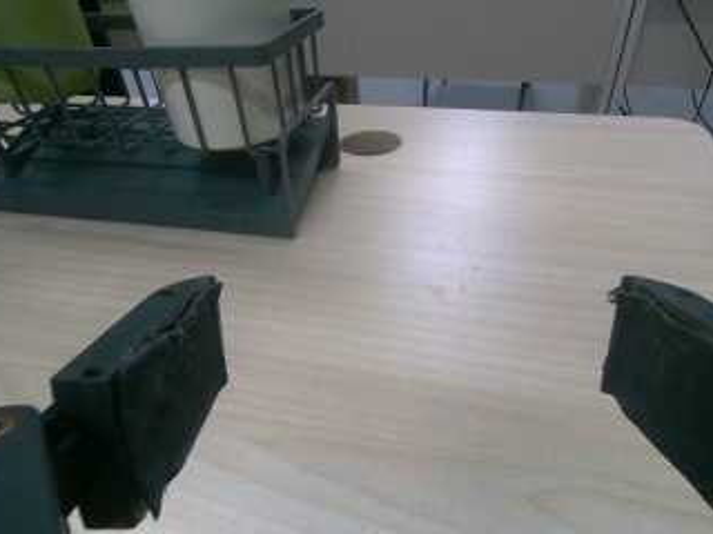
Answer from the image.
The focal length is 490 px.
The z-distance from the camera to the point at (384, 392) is 190 mm.
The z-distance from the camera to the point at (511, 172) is 333 mm.
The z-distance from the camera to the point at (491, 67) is 1460 mm.
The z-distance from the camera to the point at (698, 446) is 76 mm.
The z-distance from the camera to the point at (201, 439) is 179 mm.
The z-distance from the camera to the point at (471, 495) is 155 mm.
